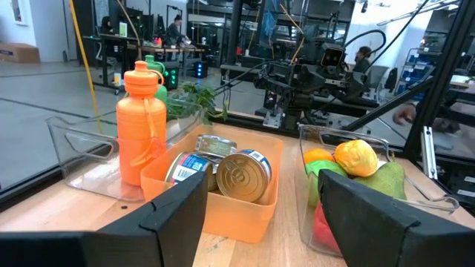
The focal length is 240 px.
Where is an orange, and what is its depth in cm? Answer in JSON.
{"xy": [317, 154], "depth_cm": 44.8}
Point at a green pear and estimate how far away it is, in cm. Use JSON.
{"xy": [384, 181], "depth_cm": 34.8}
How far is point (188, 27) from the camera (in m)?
4.743
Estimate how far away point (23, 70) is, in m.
4.625
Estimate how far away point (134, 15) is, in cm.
421.9
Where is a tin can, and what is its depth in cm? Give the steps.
Location: (213, 145)
Opposite edges: (214, 155), (217, 136)
Apparent span = sqrt((217 - 214)^2 + (155 - 136)^2) = 19 px
Real span ≈ 3.7 cm
Depth = focal length * real span / apparent span = 240 * 3.7 / 19 = 46.7 cm
